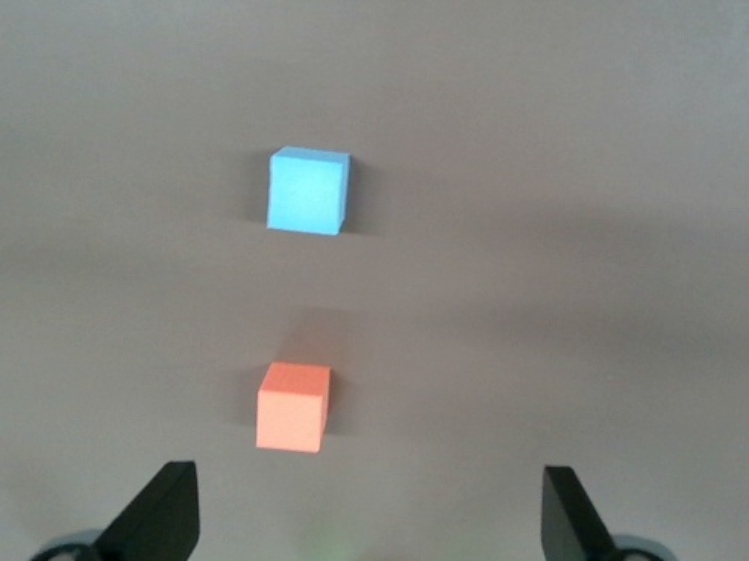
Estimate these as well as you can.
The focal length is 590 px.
### Say whether the small light sky-blue matte cube @ <308, 178> is left of the gripper. Yes or no?
yes

### What's the depth of the orange block in this frame (mm)?
roughly 558mm

### By how much, and which way, is the orange block off to the side of the gripper (mm)?
left: 100mm

### What forward advance puts the fingertips level with the small light sky-blue matte cube @ <308, 178> (mm)?
roughly 337mm

